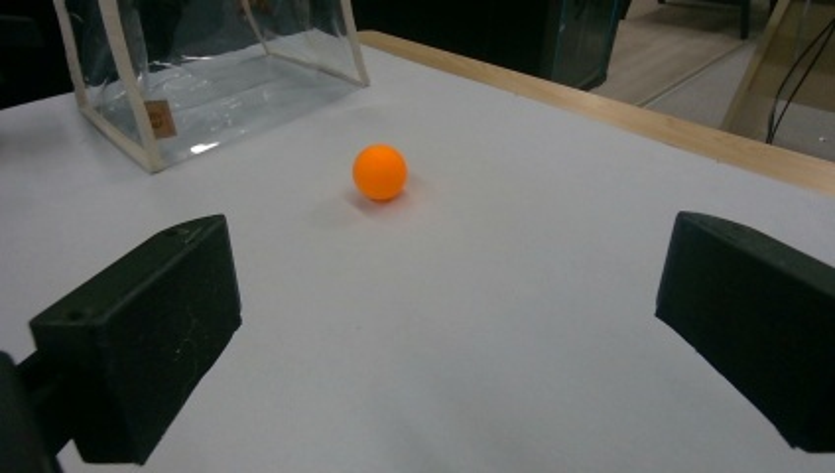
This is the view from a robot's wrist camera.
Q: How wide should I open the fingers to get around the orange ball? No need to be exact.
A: About 4 cm
